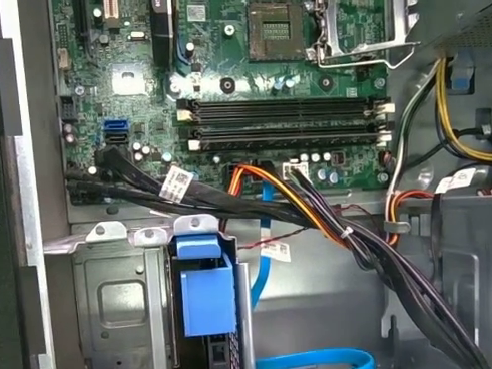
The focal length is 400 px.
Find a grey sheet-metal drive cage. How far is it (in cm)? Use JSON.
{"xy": [117, 300], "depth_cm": 30.6}
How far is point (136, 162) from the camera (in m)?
0.283
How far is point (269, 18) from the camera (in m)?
0.290
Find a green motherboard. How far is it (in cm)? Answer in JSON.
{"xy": [293, 90], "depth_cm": 29.7}
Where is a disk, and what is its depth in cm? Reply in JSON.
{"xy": [208, 292], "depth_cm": 15.8}
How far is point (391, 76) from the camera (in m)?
0.315
